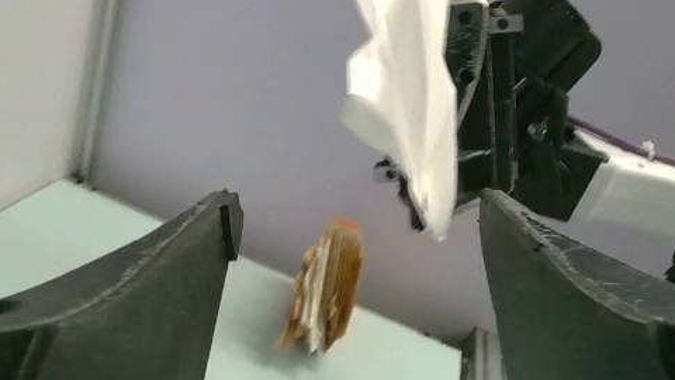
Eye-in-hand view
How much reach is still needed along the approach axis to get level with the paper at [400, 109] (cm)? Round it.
3 centimeters.

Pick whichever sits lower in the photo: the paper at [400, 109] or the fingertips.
The fingertips.

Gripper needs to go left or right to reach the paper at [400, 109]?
Right.

